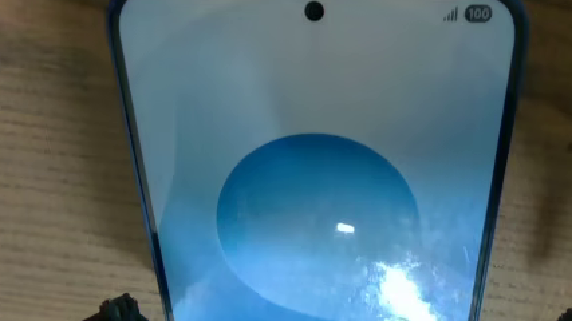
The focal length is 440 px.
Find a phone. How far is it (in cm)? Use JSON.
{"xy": [319, 91], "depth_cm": 8.1}
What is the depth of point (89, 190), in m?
0.100
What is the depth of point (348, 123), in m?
0.084
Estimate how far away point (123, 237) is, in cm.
10.5
